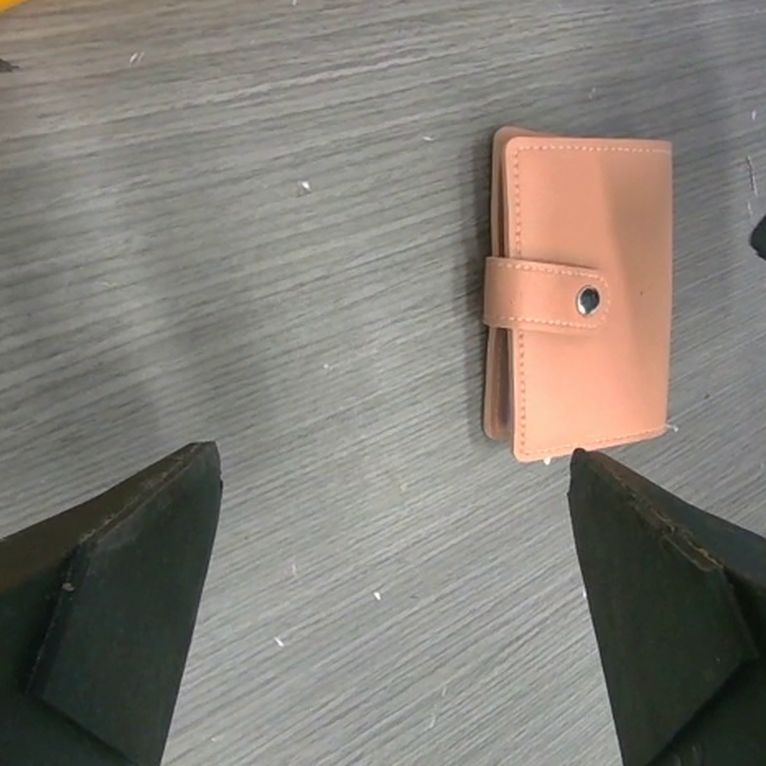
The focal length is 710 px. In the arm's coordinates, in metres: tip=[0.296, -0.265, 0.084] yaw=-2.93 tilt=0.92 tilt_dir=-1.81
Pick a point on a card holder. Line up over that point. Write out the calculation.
Card holder: pixel (577, 275)
Spot straight below the gripper: (275, 420)
Offset right in the image: about 0.092 m
Offset up in the image: about 0.044 m
Image right, in the arm's axes = (cos(yaw), sin(yaw)) = (cos(-2.93), sin(-2.93)) = (-0.978, -0.210)
Image up, in the arm's axes = (-sin(yaw), cos(yaw)) = (0.210, -0.978)
Move = offset right * image right + offset up * image up = 0.092 * (-0.978, -0.210) + 0.044 * (0.210, -0.978) = (-0.081, -0.062) m
New position = tip + move = (0.296, -0.265) + (-0.081, -0.062) = (0.215, -0.327) m
Distance to move = sqrt((-0.081)^2 + (-0.062)^2) = 0.102 m
Lined up before the move (within 0.02 m)? 0.102 >= 0.02, so no
